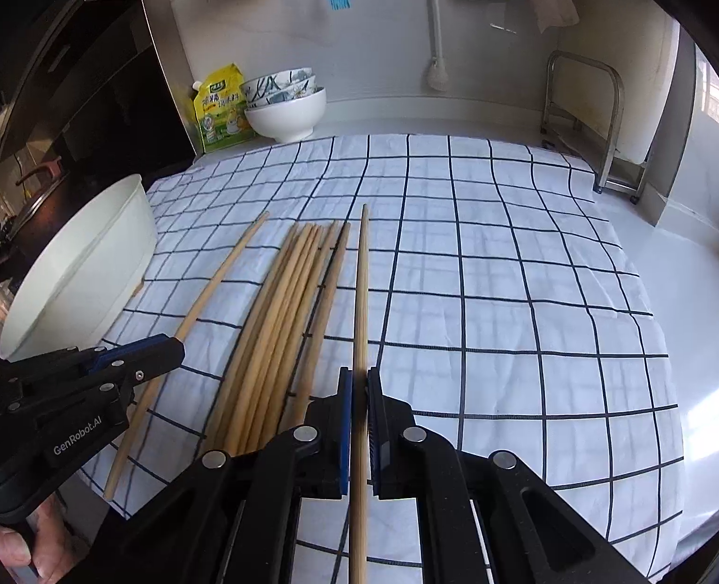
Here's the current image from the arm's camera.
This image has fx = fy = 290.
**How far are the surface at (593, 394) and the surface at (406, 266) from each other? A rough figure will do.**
6 inches or so.

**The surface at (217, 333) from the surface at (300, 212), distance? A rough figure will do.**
roughly 6 inches

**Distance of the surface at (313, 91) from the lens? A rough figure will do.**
Its depth is about 14 inches.

